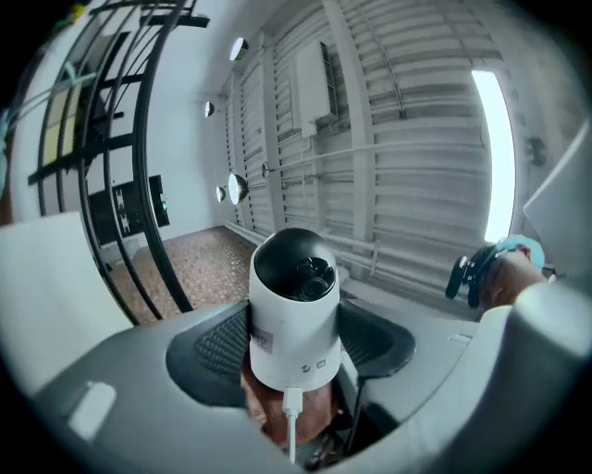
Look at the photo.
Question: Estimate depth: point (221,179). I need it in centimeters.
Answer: 515.3

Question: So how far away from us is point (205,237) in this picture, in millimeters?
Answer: 4148

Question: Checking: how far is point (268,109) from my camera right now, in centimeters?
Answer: 226.0

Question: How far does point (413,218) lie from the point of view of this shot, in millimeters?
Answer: 1281

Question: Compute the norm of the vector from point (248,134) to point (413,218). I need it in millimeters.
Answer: 4385

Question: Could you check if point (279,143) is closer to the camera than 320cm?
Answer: Yes

